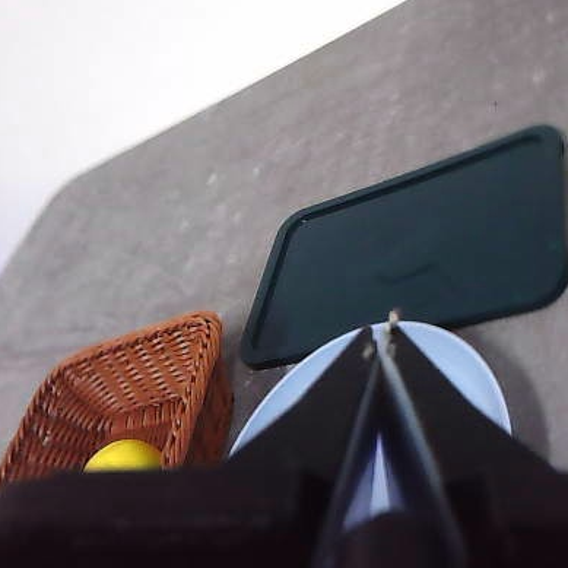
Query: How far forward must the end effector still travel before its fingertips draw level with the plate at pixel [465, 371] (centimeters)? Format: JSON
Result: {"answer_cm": 21.0}
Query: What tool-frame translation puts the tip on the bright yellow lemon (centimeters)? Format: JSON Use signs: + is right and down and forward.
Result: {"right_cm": -17.1, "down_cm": 23.8, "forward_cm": 25.2}
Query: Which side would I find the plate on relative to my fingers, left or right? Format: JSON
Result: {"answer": "right"}
